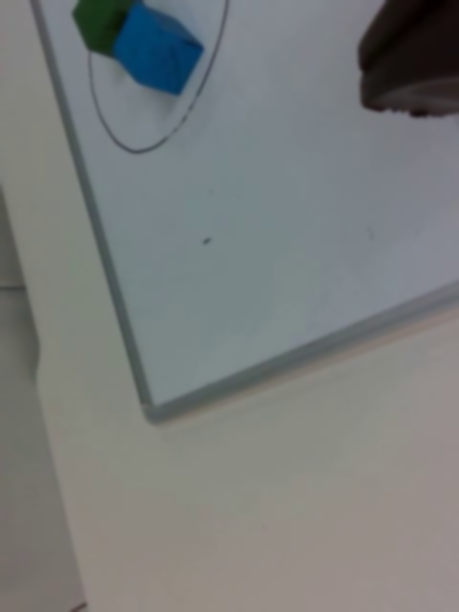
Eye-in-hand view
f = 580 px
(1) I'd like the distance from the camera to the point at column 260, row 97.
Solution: 0.482 meters
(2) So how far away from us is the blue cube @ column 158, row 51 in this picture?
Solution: 0.498 meters
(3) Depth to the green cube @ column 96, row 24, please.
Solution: 0.540 meters
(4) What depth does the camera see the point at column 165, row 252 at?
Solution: 0.565 meters
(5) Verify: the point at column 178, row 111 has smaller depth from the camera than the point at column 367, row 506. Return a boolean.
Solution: False
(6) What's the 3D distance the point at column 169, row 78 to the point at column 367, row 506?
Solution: 0.391 meters
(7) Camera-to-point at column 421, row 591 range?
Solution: 0.403 meters
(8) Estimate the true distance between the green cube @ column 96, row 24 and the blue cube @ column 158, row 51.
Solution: 0.086 meters
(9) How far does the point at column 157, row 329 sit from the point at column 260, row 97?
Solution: 0.238 meters
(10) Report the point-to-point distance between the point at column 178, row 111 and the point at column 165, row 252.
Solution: 0.131 meters
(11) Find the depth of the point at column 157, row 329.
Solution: 0.577 meters
